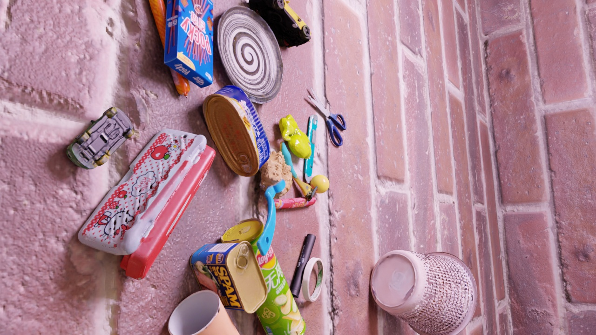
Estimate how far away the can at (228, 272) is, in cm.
63.8
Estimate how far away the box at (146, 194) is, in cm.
56.3
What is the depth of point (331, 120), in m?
0.99
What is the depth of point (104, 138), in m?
0.51
